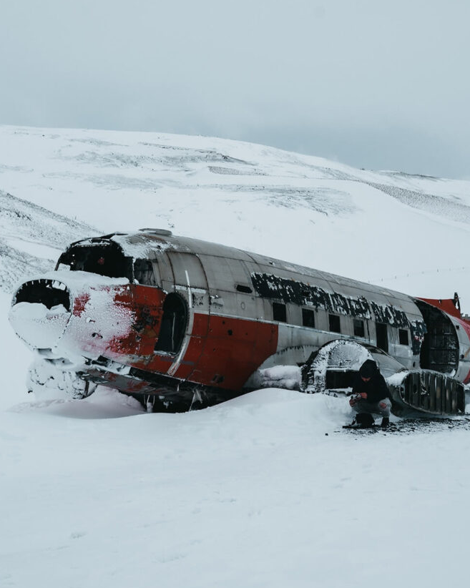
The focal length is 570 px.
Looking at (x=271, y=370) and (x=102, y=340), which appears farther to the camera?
(x=271, y=370)

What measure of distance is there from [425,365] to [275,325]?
838cm

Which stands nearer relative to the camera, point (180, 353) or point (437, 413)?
point (180, 353)

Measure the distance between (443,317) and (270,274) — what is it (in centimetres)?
830

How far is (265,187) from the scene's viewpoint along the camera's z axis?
66.3 m

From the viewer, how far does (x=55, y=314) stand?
34.7 feet

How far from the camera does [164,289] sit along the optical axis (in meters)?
11.7

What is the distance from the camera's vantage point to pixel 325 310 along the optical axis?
15074mm

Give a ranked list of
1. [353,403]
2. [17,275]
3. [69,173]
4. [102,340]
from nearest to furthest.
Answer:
[102,340] < [353,403] < [17,275] < [69,173]

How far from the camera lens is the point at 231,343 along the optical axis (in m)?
12.7

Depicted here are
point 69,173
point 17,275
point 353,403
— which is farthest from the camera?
point 69,173

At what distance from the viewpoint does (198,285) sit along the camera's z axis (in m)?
12.3

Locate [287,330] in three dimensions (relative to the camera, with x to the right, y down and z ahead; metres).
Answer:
(1.26, 0.89, 13.92)

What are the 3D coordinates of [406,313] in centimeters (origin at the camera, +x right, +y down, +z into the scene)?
(543, 62, 1819)

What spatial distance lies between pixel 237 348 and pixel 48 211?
35162 millimetres

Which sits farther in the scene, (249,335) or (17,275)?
(17,275)

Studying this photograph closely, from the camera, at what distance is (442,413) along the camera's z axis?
15.0 metres

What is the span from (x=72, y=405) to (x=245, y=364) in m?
3.90

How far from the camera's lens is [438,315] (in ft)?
64.4

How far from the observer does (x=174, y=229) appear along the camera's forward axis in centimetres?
4741

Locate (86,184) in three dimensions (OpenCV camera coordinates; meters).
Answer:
(-16.00, -11.80, 61.52)

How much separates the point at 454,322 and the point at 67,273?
13799 millimetres

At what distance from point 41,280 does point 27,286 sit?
354mm
